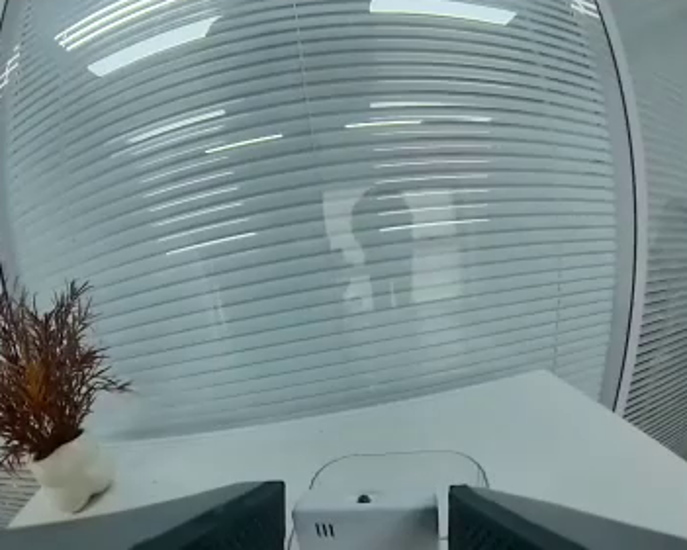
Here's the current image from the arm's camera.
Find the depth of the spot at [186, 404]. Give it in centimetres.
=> 39.2
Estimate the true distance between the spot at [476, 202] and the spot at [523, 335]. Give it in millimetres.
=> 222
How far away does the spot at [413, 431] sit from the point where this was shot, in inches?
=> 12.7
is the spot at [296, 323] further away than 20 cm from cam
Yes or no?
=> yes
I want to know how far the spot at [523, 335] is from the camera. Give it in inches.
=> 16.3
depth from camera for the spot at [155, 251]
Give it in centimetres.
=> 38.1
